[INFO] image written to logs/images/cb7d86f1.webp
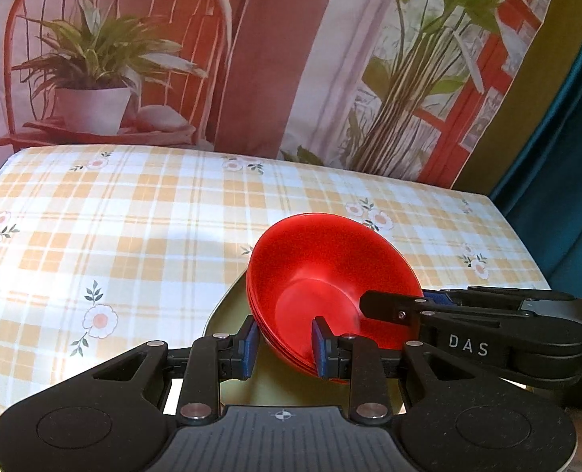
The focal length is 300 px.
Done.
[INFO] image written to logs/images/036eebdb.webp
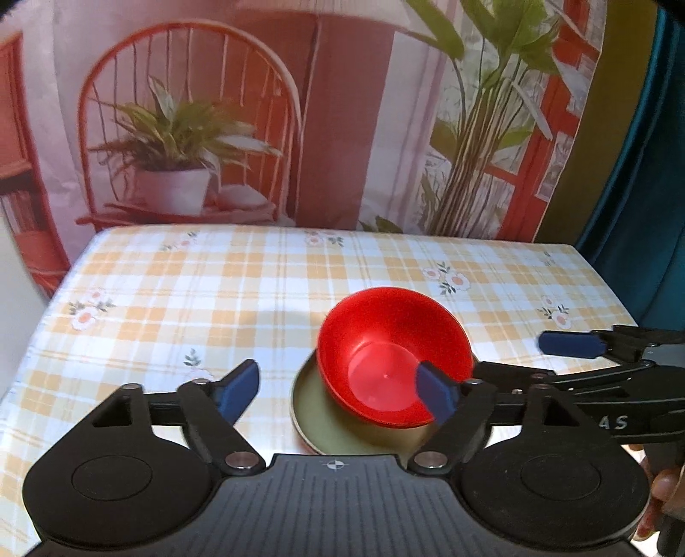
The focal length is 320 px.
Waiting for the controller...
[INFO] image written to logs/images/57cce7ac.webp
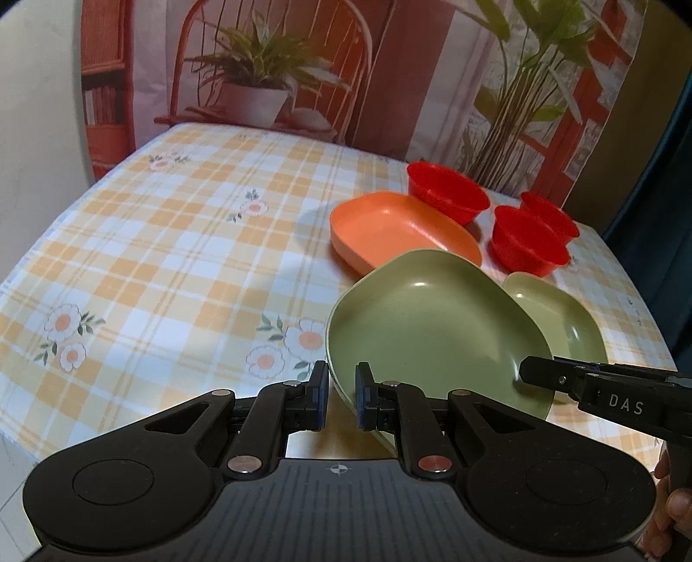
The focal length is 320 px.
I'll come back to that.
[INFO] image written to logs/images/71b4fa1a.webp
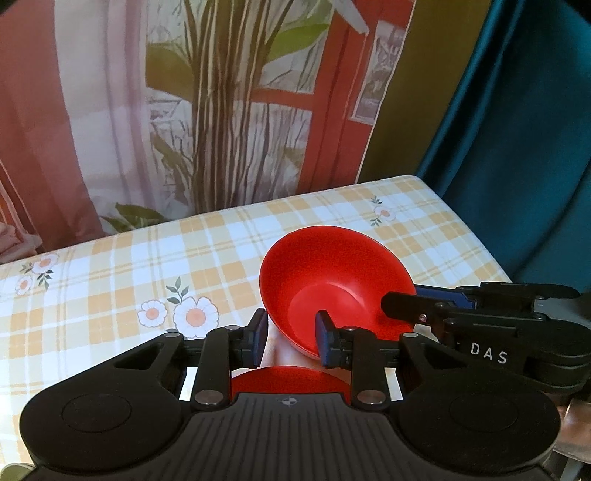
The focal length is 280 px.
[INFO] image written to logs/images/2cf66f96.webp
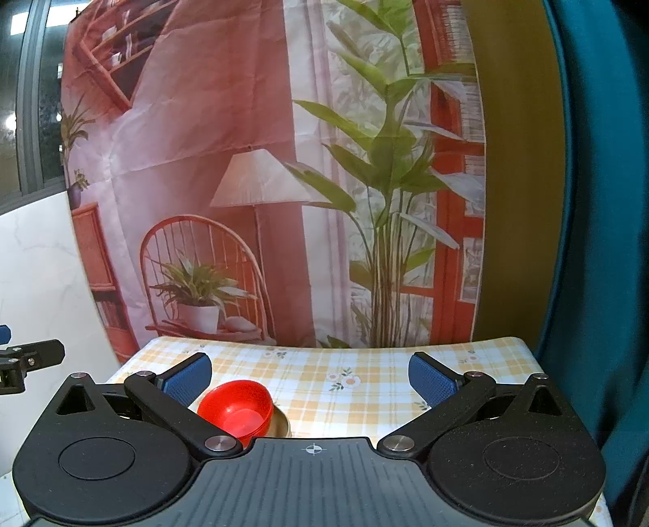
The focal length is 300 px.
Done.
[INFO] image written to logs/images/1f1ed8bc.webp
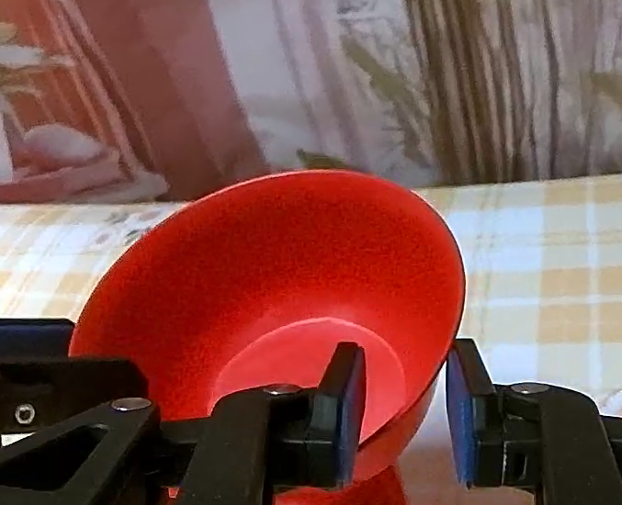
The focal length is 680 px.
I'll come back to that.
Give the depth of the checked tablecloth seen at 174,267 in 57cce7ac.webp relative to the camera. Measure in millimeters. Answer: Approximately 271 mm.
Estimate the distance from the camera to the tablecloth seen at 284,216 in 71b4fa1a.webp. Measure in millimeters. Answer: Approximately 326 mm.
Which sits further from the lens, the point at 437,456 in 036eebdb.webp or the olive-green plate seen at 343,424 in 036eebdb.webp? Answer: The olive-green plate seen at 343,424 in 036eebdb.webp.
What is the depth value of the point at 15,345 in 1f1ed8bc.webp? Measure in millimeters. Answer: Approximately 192 mm.
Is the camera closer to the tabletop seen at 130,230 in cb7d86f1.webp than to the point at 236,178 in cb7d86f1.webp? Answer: Yep.
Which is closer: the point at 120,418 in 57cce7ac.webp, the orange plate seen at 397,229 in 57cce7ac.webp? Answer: The point at 120,418 in 57cce7ac.webp.
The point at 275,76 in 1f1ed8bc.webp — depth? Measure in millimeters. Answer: Approximately 493 mm.
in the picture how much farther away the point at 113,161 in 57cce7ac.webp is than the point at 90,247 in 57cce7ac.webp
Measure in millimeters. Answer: Approximately 429 mm.
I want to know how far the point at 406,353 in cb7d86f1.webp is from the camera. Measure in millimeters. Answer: Approximately 86 mm.
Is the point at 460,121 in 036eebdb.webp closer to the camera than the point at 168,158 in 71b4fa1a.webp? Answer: Nope.
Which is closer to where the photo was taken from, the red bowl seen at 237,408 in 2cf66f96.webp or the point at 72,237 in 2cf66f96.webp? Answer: The red bowl seen at 237,408 in 2cf66f96.webp.
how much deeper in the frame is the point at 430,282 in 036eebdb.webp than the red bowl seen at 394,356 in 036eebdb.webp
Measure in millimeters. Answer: Approximately 148 mm.
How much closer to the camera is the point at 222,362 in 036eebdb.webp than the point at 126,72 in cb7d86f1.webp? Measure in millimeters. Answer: 65 mm.
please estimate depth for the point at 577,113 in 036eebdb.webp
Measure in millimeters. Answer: Approximately 412 mm.
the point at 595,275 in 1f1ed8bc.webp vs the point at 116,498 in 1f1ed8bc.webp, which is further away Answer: The point at 595,275 in 1f1ed8bc.webp.
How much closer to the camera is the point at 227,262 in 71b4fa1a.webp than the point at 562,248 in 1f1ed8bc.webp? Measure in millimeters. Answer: 94 mm.
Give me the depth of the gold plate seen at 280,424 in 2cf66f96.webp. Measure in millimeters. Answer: Approximately 427 mm.
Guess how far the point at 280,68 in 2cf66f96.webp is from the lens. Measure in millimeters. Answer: Approximately 534 mm.
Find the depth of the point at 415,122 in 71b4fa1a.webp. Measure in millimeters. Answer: Approximately 449 mm.
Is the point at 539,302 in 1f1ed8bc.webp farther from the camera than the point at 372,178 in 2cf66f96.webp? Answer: Nope.
